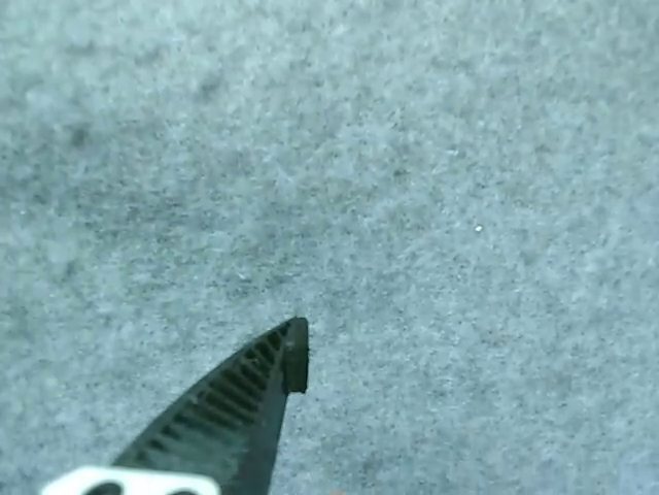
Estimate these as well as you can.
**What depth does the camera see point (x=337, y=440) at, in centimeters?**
Close to 17.1 centimeters.

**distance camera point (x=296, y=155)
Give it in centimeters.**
That's 15.7 centimeters.

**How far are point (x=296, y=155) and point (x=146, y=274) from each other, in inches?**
Approximately 2.6 inches.

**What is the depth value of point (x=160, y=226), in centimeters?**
I'd say 15.8 centimeters.

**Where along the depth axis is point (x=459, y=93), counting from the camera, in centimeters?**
Around 15.6 centimeters.

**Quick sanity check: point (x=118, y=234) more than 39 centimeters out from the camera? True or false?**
False

